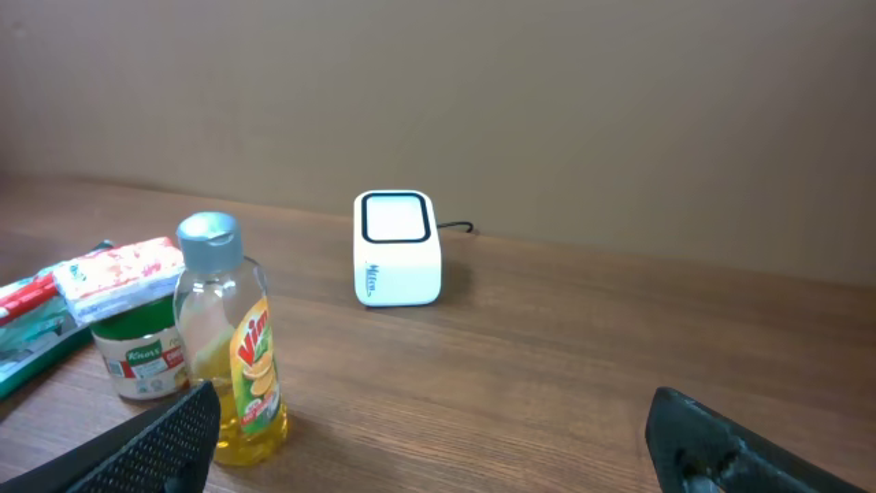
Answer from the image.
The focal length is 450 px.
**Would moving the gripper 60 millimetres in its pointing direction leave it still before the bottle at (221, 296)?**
yes

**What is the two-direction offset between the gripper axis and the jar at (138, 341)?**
207 millimetres left / 117 millimetres down

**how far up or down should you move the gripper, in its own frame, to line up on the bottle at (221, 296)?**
55 millimetres down

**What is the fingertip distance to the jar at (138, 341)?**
297 millimetres

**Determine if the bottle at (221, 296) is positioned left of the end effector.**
yes

